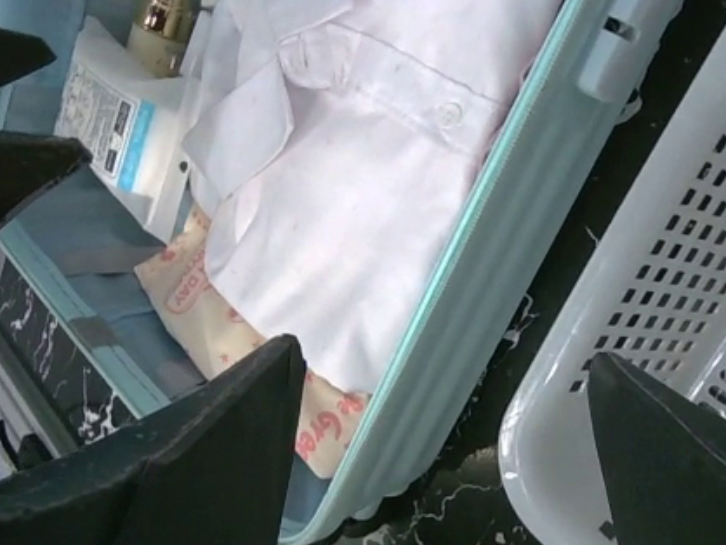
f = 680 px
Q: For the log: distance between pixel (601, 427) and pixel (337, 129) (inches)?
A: 9.2 inches
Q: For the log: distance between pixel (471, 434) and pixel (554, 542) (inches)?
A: 5.9 inches
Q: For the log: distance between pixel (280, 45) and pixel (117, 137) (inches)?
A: 6.7 inches
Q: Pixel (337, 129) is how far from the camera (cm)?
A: 33.1 centimetres
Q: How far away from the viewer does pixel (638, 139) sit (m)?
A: 0.326 metres
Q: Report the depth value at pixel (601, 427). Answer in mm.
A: 128 millimetres
